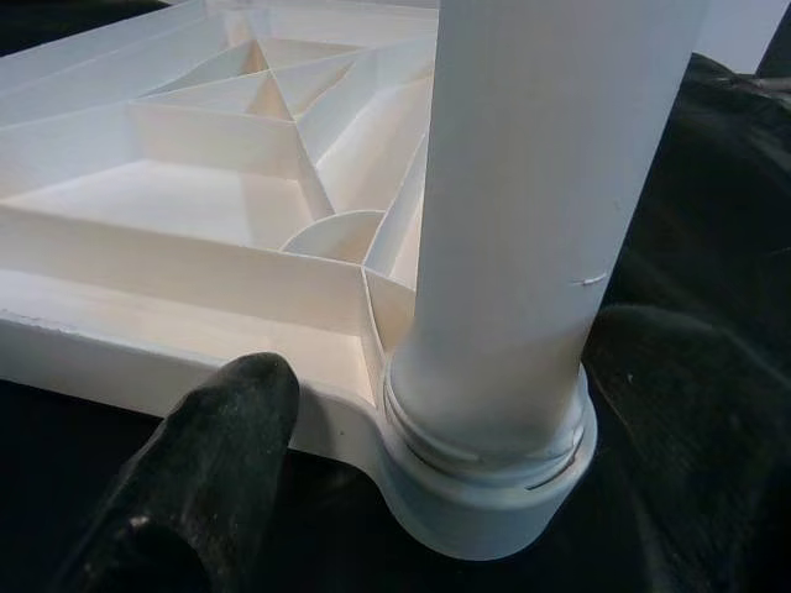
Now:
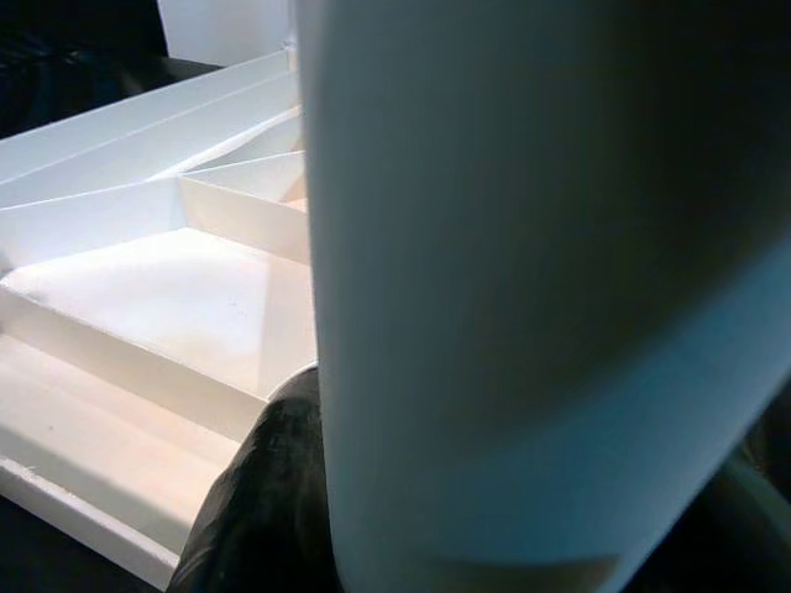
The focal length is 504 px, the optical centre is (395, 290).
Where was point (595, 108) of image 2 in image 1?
out of view
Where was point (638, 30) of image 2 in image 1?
out of view
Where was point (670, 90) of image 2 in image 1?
out of view
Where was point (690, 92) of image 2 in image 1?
out of view
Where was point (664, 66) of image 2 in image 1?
out of view
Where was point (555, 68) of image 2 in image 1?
out of view
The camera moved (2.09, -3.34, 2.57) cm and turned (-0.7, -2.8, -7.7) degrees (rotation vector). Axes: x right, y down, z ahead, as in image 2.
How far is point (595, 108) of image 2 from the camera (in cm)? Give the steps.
In image 1: out of view, so can't triangulate
Depth ≈ 4.5 cm
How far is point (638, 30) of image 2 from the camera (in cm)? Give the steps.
In image 1: out of view, so can't triangulate
Depth ≈ 4.3 cm
